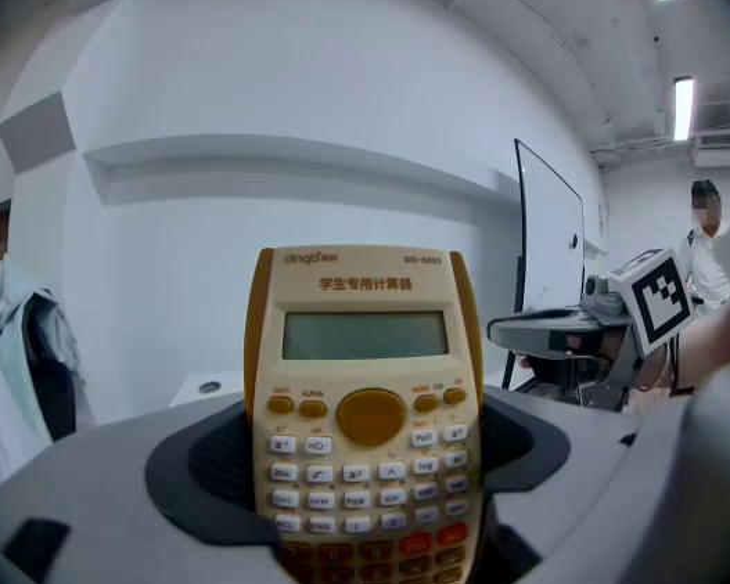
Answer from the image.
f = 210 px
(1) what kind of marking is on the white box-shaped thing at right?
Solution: It has a black and white square fiducial-style marker on it.
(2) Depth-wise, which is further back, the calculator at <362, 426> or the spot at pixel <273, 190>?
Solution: the spot at pixel <273, 190>
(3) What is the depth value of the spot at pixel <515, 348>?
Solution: about 17.8cm
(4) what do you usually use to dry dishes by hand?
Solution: A dish towel
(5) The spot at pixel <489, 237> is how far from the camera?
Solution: about 111.8cm
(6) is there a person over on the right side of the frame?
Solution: Yes, someone in a white top is at the right edge.
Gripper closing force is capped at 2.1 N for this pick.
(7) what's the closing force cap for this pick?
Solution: The cap is 2.1 N.
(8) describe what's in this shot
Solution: A beige and gold scientific calculator sits upright between dark gripper pads in a white room, with a whiteboard, some equipment and a person off to the right.
